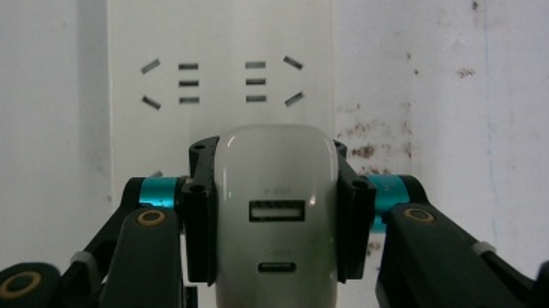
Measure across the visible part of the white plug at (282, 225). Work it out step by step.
Real span: about 3.0 cm
Opposite edges: (218, 225), (335, 225)
Span in pixels = 335 - 218 = 117 px
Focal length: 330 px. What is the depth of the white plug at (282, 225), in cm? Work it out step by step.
Depth = focal length * real span / span in pixels = 330 * 3.0 / 117 = 8.5 cm
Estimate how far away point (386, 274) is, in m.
0.072
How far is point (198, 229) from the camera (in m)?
0.079
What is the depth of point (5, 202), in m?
0.152
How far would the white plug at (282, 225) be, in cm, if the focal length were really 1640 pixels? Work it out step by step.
Depth = focal length * real span / span in pixels = 1640 * 3.0 / 117 = 42.1 cm
